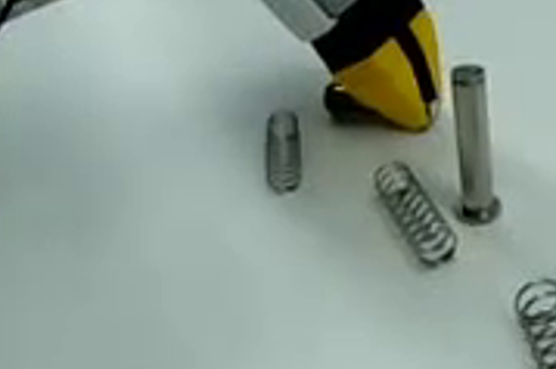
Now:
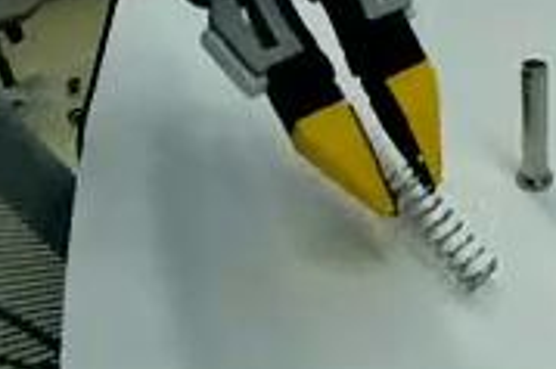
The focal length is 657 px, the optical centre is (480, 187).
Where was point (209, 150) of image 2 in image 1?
[65, 142]
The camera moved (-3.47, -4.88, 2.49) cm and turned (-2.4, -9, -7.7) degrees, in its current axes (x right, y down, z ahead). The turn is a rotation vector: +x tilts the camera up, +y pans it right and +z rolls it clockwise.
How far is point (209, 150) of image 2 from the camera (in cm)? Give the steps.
Same point in image 1: (65, 142)
Lens distortion: too large to triangulate
Depth ≈ 32.9 cm
